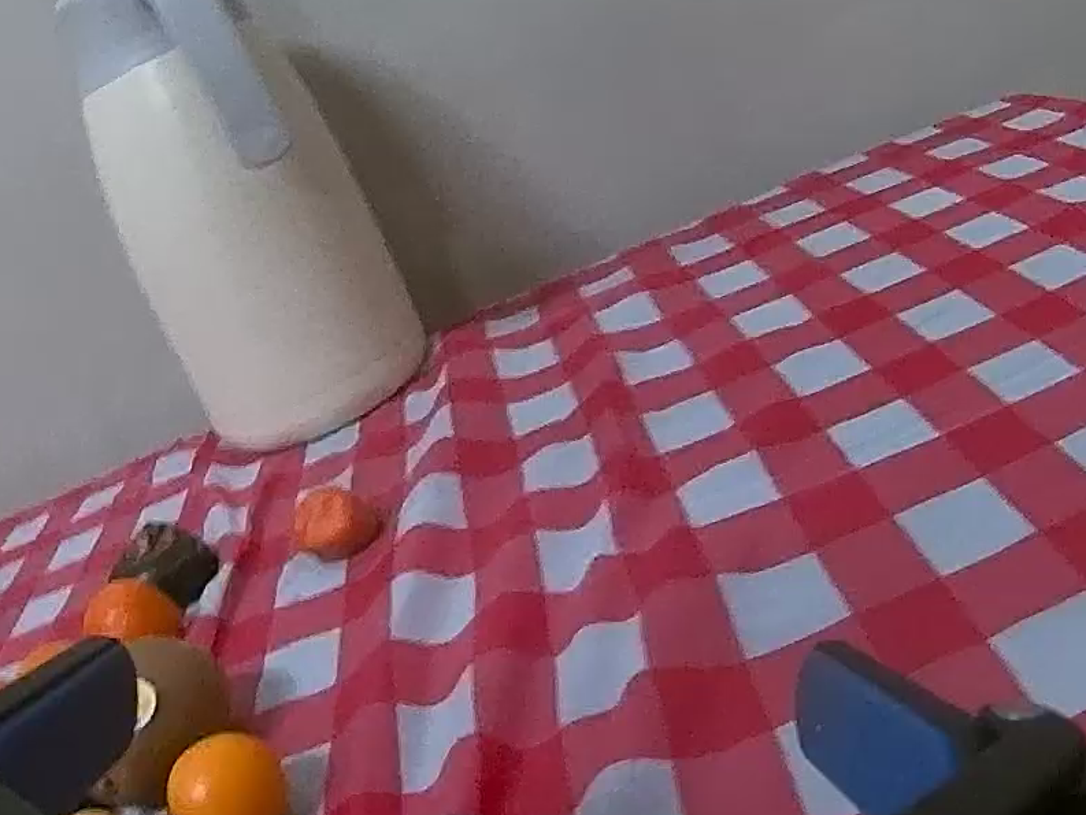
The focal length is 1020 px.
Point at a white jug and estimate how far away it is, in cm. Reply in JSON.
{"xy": [256, 245], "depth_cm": 46.9}
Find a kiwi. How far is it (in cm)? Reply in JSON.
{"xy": [180, 685], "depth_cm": 27.7}
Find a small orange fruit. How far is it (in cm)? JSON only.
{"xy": [225, 784], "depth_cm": 24.0}
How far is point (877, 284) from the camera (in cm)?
40.4
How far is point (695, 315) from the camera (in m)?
0.452
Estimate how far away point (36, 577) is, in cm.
49.0
